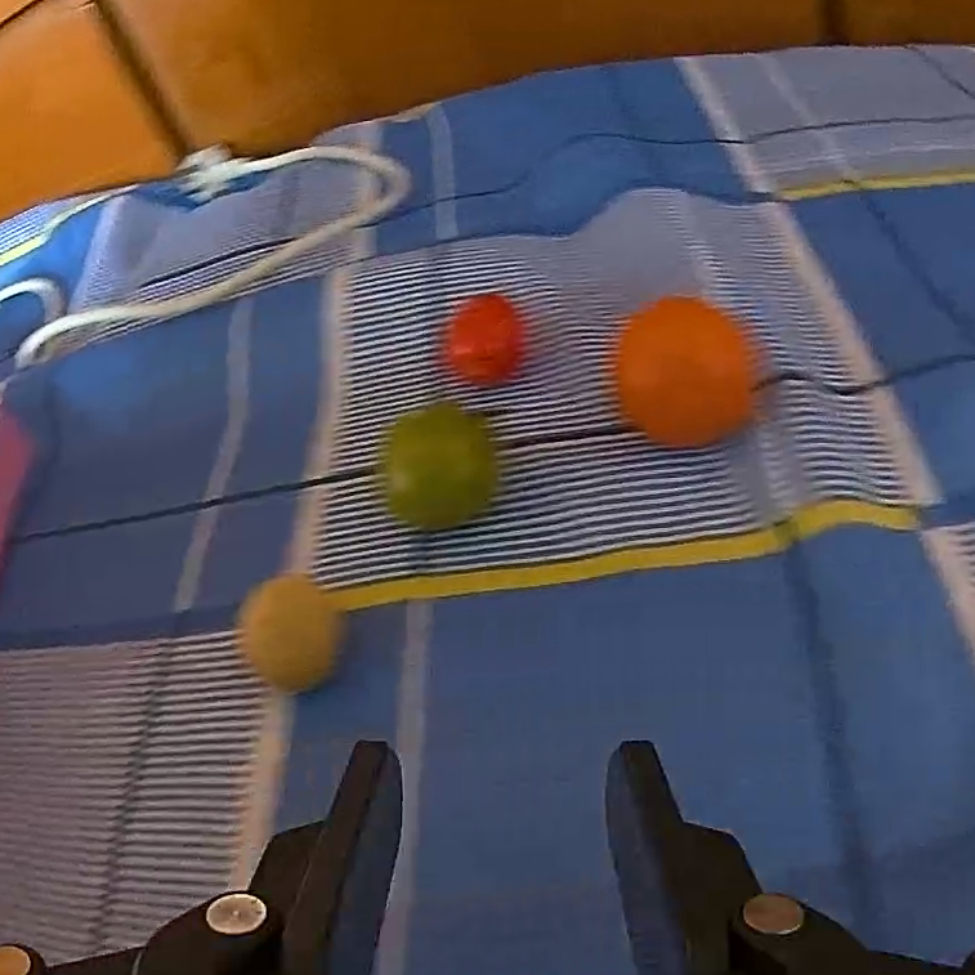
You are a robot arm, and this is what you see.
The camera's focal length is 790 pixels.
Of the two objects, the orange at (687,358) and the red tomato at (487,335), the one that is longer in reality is the orange.
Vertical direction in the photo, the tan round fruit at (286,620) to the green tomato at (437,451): up.
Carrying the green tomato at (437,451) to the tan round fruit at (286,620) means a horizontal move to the left in the frame.
